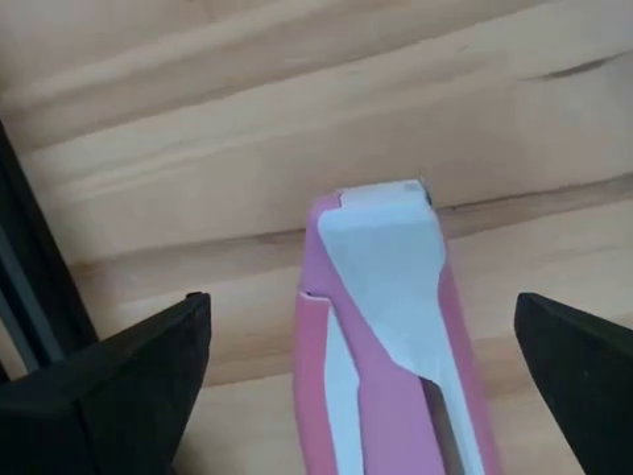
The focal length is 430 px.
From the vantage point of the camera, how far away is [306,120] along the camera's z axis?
5.70 inches

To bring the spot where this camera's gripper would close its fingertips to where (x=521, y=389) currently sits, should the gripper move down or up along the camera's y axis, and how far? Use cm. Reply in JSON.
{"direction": "down", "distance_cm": 4.1}

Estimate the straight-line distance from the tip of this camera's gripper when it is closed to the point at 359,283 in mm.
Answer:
19

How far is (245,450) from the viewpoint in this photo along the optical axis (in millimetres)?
191

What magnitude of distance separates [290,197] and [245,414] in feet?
0.33

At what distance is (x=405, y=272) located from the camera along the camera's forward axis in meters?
0.12

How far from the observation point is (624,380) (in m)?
0.07

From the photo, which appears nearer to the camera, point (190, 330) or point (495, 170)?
point (190, 330)

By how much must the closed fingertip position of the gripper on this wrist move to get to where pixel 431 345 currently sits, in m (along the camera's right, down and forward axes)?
(0.021, 0.013, 0.020)

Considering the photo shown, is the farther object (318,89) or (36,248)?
(36,248)

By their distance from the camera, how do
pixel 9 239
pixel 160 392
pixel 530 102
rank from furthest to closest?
1. pixel 9 239
2. pixel 530 102
3. pixel 160 392

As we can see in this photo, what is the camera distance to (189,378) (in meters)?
0.09

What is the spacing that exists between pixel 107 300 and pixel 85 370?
4.71 inches

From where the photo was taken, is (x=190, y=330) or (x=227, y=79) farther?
(x=227, y=79)

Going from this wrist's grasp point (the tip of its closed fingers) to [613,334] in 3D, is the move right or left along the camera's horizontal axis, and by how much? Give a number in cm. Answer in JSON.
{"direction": "right", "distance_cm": 4.2}

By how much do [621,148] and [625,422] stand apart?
0.10 metres

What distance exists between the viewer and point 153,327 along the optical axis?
8.4cm

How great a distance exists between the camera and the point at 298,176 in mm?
151

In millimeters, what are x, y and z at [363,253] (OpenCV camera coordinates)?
(14, 5, 124)

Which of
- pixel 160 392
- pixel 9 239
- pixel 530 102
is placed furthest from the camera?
pixel 9 239

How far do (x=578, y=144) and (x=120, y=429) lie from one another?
0.15m

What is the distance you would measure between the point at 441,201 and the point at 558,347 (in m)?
0.07

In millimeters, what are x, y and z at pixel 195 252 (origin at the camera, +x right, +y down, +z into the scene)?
(-46, 6, 165)

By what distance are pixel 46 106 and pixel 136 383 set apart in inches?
4.95

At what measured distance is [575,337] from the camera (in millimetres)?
82

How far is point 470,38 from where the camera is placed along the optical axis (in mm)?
132

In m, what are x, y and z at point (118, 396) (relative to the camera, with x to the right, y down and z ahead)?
(-0.031, 0.025, 0.068)
